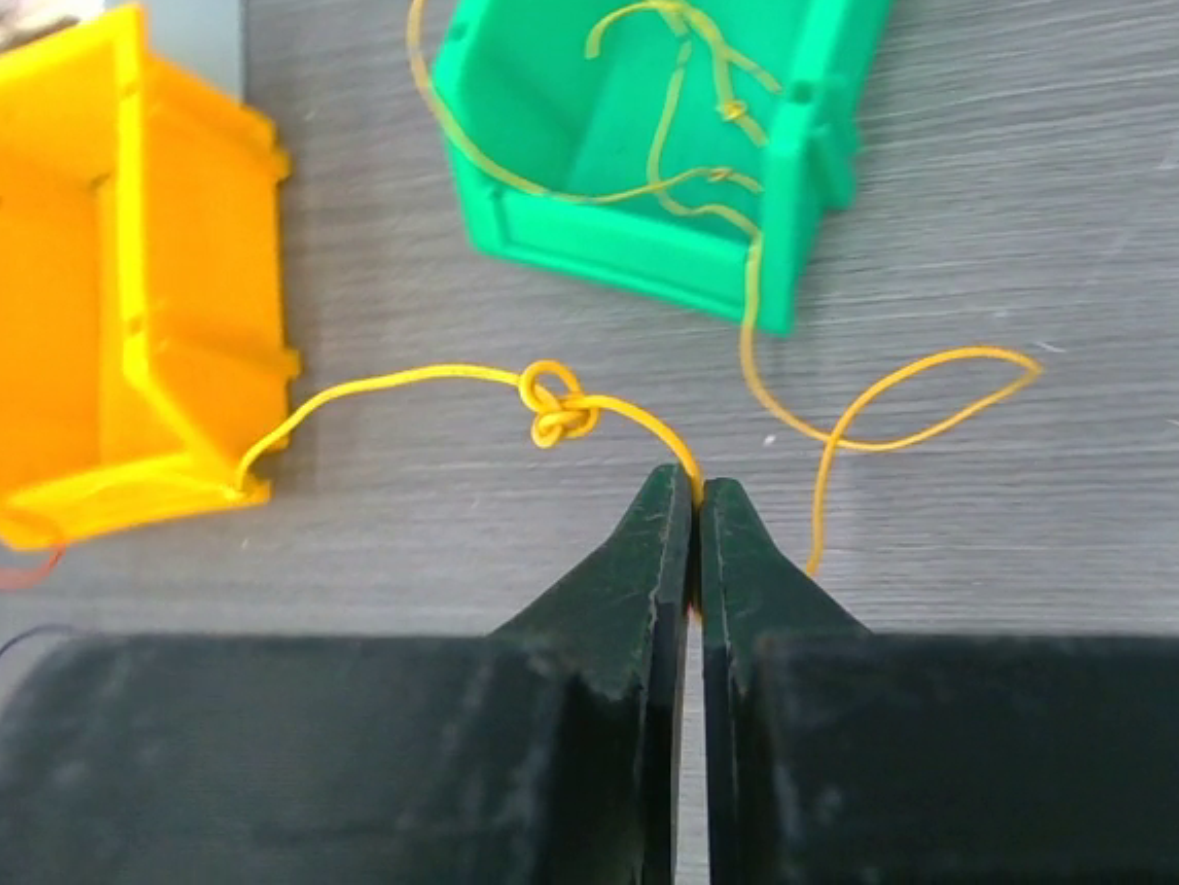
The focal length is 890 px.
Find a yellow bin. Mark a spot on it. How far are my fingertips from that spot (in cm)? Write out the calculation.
Where the fingertips would meet: at (694, 495), depth ≈ 14.9 cm
Yellow bin: at (93, 369), depth ≈ 38.7 cm
Forward = object depth − fingertip depth = 38.7 − 14.9 = 23.8 cm
Right of the fingertips ≈ -26.9 cm
Down from the fingertips ≈ -2.8 cm
Distance = √(forward² + right² + down²) = √(23.8² + (-26.9)² + (-2.8)²) = 36.0 cm
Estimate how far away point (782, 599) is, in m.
0.091
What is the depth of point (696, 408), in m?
0.314
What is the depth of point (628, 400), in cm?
32.2
